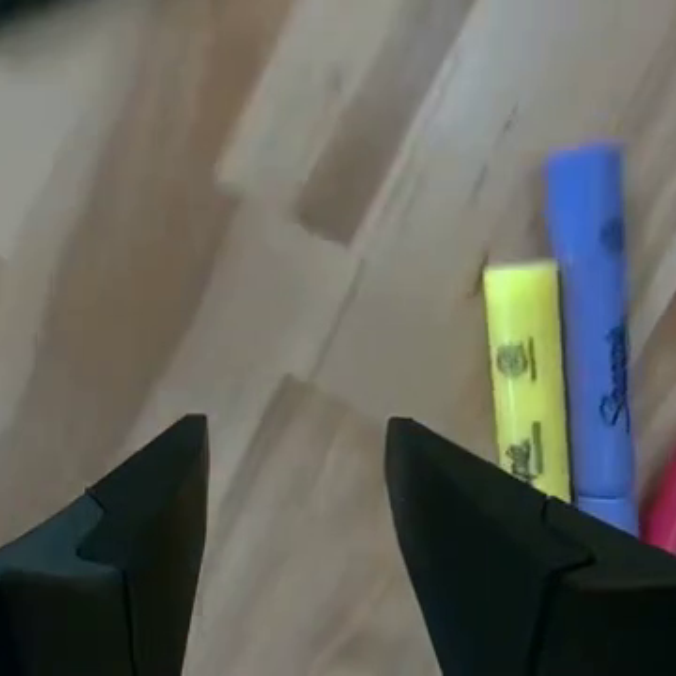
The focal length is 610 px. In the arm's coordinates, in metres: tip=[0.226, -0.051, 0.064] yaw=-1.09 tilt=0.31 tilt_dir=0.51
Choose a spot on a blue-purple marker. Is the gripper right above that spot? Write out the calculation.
Blue-purple marker: pixel (583, 169)
Where the gripper would land: (291, 400)
Error right in the image ~ 0.074 m
Error up in the image ~ 0.062 m
Image right, in the arm's axes = (cos(yaw), sin(yaw)) = (cos(-1.09), sin(-1.09)) = (0.462, -0.887)
Image up, in the arm's axes = (-sin(yaw), cos(yaw)) = (0.887, 0.462)
Move = error right * image right + error up * image up = 0.074 * (0.462, -0.887) + 0.062 * (0.887, 0.462) = (0.089, -0.037) m
Goal = tip + move = (0.226, -0.051) + (0.089, -0.037) = (0.315, -0.088) m
Distance to move = sqrt(0.089**2 + (-0.037)**2) = 0.096 m
Lined up (within 0.02 m)? 0.096 >= 0.02, so no
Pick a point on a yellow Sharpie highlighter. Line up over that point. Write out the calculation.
Yellow Sharpie highlighter: pixel (521, 284)
Where the gripper would land: (291, 400)
Error right in the image ~ 0.059 m
Error up in the image ~ 0.033 m
Image right, in the arm's axes = (cos(yaw), sin(yaw)) = (cos(-1.09), sin(-1.09)) = (0.462, -0.887)
Image up, in the arm's axes = (-sin(yaw), cos(yaw)) = (0.887, 0.462)
Move = error right * image right + error up * image up = 0.059 * (0.462, -0.887) + 0.033 * (0.887, 0.462) = (0.057, -0.037) m
Goal = tip + move = (0.226, -0.051) + (0.057, -0.037) = (0.283, -0.088) m
Distance to move = sqrt(0.057**2 + (-0.037)**2) = 0.068 m
Lined up already (within 0.02 m)? 0.068 >= 0.02, so no
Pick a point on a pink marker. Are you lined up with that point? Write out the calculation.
Pink marker: pixel (671, 517)
Where the gripper would land: (291, 400)
Error right in the image ~ 0.106 m
Error up in the image ~ -0.033 m
Image right, in the arm's axes = (cos(yaw), sin(yaw)) = (cos(-1.09), sin(-1.09)) = (0.462, -0.887)
Image up, in the arm's axes = (-sin(yaw), cos(yaw)) = (0.887, 0.462)
Move = error right * image right + error up * image up = 0.106 * (0.462, -0.887) + (-0.033) * (0.887, 0.462) = (0.020, -0.109) m
Goal = tip + move = (0.226, -0.051) + (0.020, -0.109) = (0.246, -0.160) m
Distance to move = sqrt(0.020**2 + (-0.109)**2) = 0.111 m
Lined up (within 0.02 m)? 0.111 >= 0.02, so no
